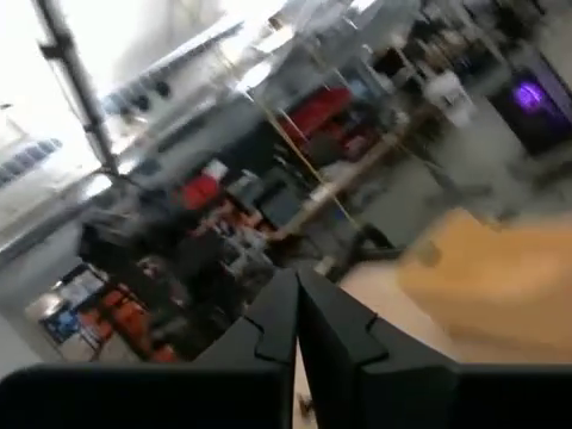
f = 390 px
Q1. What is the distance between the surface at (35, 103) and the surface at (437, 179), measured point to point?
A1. 348 centimeters

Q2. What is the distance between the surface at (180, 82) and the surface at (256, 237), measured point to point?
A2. 214 centimeters

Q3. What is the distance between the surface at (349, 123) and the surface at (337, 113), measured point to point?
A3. 17 centimeters

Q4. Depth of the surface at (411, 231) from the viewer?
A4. 321 centimeters

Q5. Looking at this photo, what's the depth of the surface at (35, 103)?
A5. 316 centimeters

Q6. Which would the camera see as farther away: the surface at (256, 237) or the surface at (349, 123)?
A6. The surface at (349, 123)

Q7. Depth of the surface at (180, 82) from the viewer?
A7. 376 centimeters

